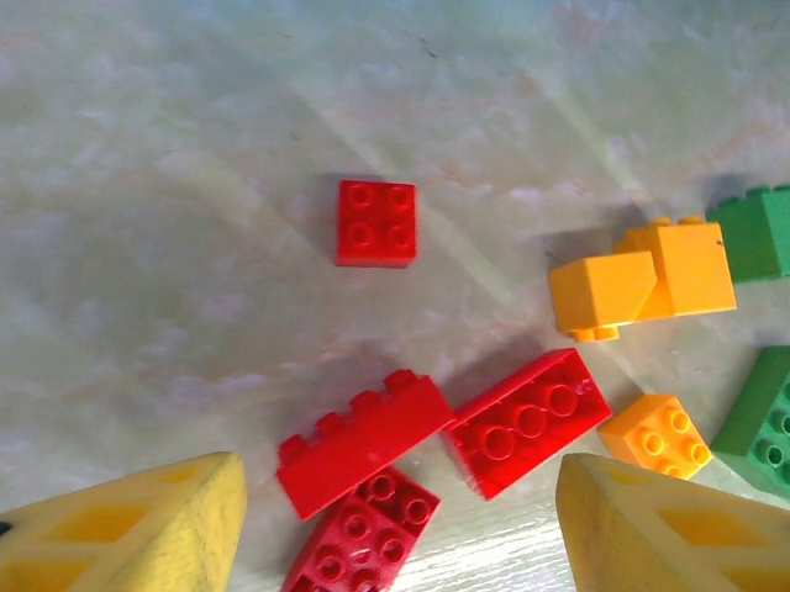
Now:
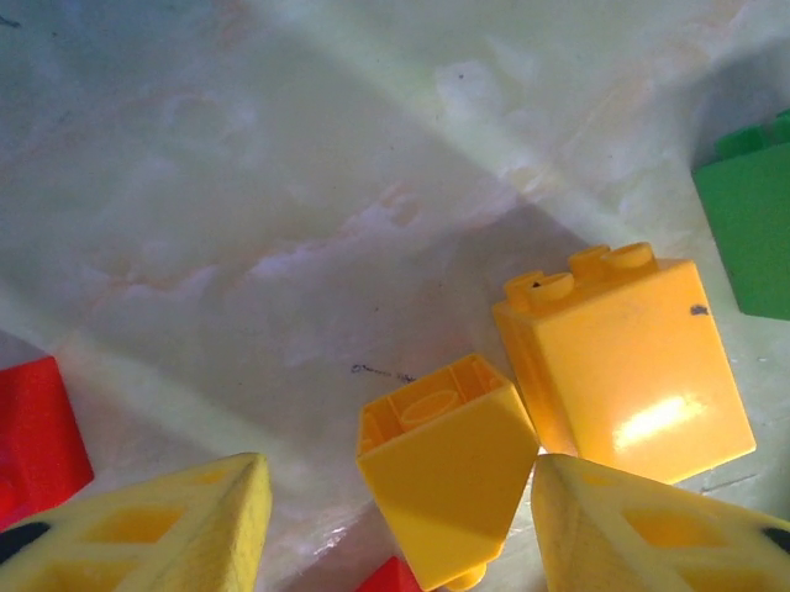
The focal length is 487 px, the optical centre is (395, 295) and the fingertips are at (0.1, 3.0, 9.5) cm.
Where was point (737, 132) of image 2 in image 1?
[728, 198]
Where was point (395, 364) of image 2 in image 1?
[564, 257]
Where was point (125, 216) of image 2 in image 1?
[457, 149]
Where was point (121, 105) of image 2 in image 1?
[469, 102]
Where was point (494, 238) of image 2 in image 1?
[618, 215]
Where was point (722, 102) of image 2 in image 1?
[721, 189]
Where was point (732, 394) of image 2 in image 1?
[728, 282]
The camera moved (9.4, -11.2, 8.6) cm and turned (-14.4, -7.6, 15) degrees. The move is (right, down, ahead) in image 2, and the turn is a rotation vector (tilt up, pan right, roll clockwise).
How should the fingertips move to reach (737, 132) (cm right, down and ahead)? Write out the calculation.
Same point in image 1: (728, 198)
Lens distortion: small
Corrected for the turn = (728, 198) rotated by (14.4, 7.6, -15) degrees = (817, -76)
Parallax in y = -76 - 132 = -208 px
Pixels from centre = -76 - 295 = -371 px
Depth = (focal length · move down - pixels from centre · move ahead) / parallax = (487 · (-11.2) - (-371) · 8.6) / (-208) = (-5454.4 - (-3190.6)) / (-208) = -2263.8 / (-208) = 10.9 cm
Right of the camera ≈ 7.8 cm
Down from the camera ≈ -3.7 cm
Offset = (right, down, depth) - fingertips = (7.8, -3.7, 10.9) - (0.1, 3.0, 9.5) = (7.7, -6.7, 1.4) cm
Would closing now pinch that exact spot? no
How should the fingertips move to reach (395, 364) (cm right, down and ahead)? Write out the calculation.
Same point in image 1: (564, 257)
Lens distortion: small
Corrected for the turn = (564, 257) rotated by (14.4, 7.6, -15) degrees = (619, 65)
Parallax in y = 65 - 364 = -299 px
Pixels from centre = 65 - 295 = -230 px
Depth = (focal length · move down - pixels from centre · move ahead) / parallax = (487 · (-11.2) - (-230) · 8.6) / (-299) = (-5454.4 - (-1978)) / (-299) = -3476.4 / (-299) = 11.6 cm
Right of the camera = (x - centre x) · depth / focal length = (395 - 395) · 11.6 / 487 = 0.0 cm
Down from the camera = (y - centre y) · depth / focal length = (364 - 295) · 11.6 / 487 = 1.6 cm
Offset = (right, down, depth) - fingertips = (0.0, 1.6, 11.6) - (0.1, 3.0, 9.5) = (-0.1, -1.4, 2.1) cm
Would closing now pinch that exact spot? no
